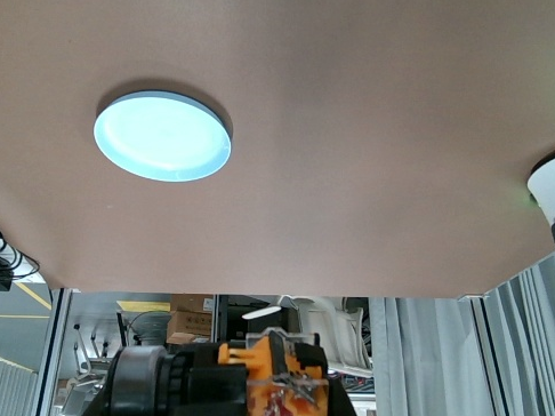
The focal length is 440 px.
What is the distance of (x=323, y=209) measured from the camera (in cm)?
82.6

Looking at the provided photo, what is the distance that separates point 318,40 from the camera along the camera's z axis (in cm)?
49.1

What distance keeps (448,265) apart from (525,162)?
1.388ft

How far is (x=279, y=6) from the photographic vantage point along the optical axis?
0.45 m

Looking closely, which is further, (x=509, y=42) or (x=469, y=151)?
(x=469, y=151)

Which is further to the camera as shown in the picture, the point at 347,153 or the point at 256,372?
the point at 347,153

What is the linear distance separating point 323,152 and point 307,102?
0.367 ft

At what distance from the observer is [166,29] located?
0.47 m

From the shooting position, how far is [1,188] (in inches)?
29.17

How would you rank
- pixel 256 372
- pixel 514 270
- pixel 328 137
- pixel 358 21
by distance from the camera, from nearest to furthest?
1. pixel 256 372
2. pixel 358 21
3. pixel 328 137
4. pixel 514 270

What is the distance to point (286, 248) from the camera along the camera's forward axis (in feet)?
3.20

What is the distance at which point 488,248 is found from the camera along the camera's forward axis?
984 millimetres

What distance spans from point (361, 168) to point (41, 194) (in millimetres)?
554

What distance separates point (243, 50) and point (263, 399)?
44.3 cm

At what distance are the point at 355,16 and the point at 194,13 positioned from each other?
0.16 m

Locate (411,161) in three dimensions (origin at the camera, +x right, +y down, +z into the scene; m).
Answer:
(0.204, -0.070, 0.694)

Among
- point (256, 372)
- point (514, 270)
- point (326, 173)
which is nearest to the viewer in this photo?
point (256, 372)

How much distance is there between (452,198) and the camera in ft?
2.61

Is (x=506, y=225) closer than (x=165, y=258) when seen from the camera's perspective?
Yes

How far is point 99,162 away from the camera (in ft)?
2.24

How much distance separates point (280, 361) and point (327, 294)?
1.14 meters

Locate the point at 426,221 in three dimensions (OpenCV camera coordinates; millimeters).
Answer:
(286, 26, 867)

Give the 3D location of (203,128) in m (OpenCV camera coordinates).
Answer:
(-0.101, -0.108, 0.608)
